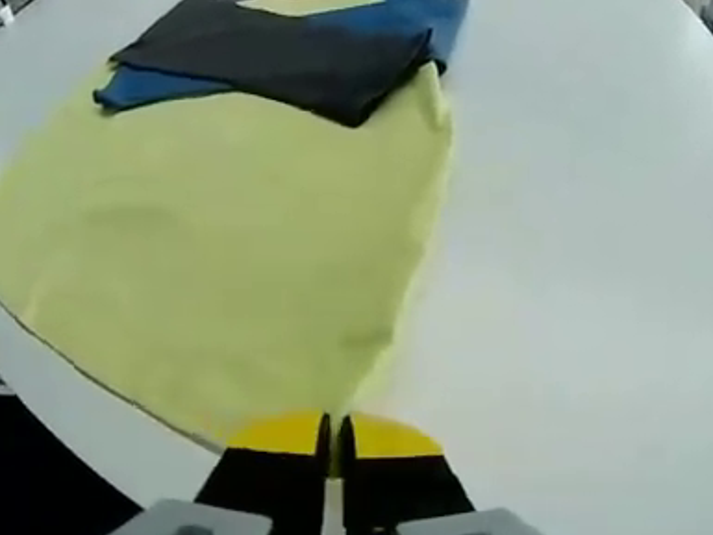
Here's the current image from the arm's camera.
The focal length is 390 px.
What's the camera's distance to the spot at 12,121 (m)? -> Roughly 0.299 m.
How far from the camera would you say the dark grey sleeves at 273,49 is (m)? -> Roughly 0.263 m.
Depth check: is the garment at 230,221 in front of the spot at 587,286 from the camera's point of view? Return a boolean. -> False
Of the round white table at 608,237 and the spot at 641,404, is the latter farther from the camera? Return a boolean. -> False
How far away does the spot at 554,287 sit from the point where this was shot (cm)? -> Roughly 14.9 cm.
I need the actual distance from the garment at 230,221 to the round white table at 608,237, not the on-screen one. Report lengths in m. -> Roughly 0.183 m.
